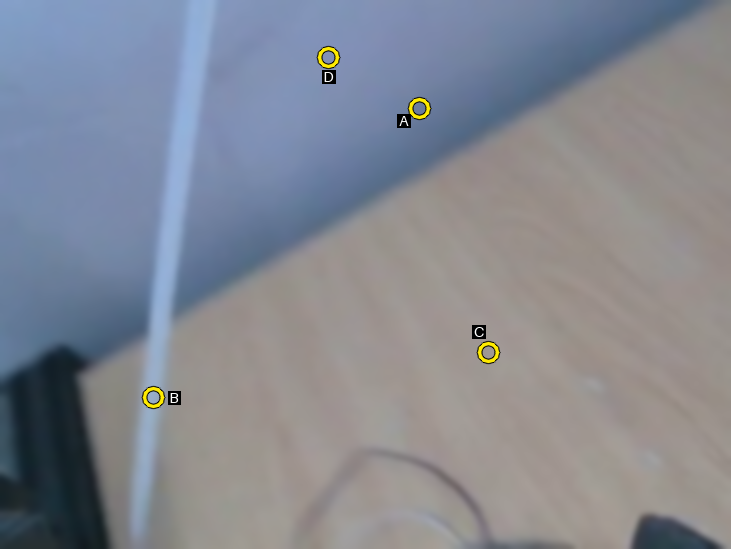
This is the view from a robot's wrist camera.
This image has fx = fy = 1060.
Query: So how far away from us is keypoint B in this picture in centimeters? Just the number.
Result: 76.5
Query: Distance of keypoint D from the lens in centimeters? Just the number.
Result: 85.3
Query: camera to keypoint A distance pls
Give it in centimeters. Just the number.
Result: 89.9
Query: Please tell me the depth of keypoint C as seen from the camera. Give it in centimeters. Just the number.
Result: 66.3
